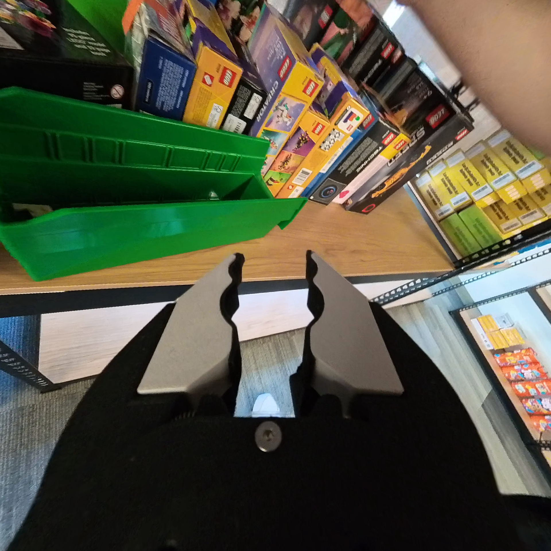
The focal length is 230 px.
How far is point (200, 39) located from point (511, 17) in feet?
0.919

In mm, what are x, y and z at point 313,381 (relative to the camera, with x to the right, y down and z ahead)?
(12, 34, 74)

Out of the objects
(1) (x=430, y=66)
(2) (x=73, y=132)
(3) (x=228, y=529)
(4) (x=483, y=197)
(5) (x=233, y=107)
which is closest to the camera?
(3) (x=228, y=529)

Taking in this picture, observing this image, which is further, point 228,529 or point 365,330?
point 365,330

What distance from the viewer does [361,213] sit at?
62.3cm

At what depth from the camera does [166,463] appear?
0.046 meters

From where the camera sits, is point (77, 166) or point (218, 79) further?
point (218, 79)

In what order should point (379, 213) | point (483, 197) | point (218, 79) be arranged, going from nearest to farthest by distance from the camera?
point (218, 79), point (379, 213), point (483, 197)

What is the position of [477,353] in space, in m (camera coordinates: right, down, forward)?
(1.965, 0.763, 2.246)

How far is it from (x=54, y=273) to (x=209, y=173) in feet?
0.651

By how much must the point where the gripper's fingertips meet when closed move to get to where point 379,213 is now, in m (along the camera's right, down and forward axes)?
(0.322, -0.179, 0.564)

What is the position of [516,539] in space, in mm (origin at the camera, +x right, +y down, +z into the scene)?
(43, 47, 41)

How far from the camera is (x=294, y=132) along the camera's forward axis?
0.324 metres

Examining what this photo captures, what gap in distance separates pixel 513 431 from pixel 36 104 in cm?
322.2

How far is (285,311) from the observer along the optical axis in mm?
1084

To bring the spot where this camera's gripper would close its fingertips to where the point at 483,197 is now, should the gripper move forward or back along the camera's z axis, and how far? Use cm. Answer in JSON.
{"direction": "forward", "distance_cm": 82.4}

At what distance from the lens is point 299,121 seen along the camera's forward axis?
31.2cm

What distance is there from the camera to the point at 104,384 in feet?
0.212

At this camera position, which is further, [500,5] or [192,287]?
[500,5]

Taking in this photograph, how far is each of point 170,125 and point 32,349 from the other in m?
0.772

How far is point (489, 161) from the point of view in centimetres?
97.3

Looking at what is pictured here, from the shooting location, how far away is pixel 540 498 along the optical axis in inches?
9.64

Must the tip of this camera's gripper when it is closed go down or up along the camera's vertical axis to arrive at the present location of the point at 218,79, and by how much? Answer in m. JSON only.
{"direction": "up", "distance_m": 0.190}

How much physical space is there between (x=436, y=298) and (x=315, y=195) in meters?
2.499

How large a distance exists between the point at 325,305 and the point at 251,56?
1.275 ft

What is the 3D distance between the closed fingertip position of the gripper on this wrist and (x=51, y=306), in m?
0.233

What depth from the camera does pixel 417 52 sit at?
716 millimetres
